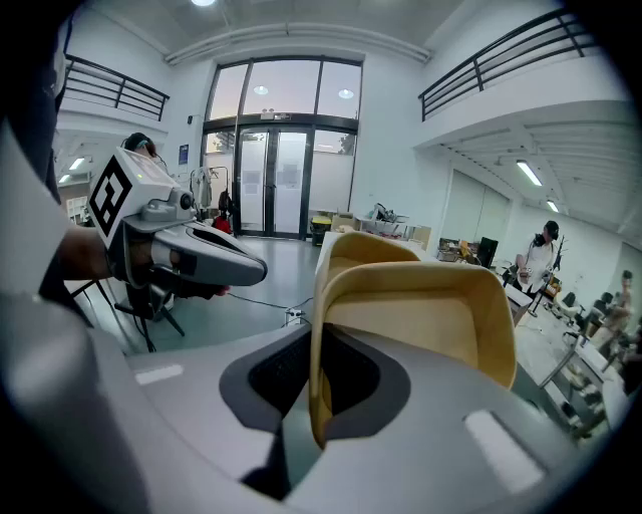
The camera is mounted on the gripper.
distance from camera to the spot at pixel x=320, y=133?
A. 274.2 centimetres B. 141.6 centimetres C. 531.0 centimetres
A. 274.2 centimetres

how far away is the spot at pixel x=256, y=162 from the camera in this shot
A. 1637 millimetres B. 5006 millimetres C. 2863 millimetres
C. 2863 millimetres

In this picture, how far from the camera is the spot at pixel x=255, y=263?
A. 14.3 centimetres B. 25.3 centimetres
A. 14.3 centimetres

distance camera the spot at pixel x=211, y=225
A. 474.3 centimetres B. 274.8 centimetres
B. 274.8 centimetres

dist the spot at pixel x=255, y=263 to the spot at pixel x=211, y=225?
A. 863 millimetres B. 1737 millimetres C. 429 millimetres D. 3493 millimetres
D. 3493 millimetres

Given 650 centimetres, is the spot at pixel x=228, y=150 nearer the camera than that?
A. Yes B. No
A. Yes

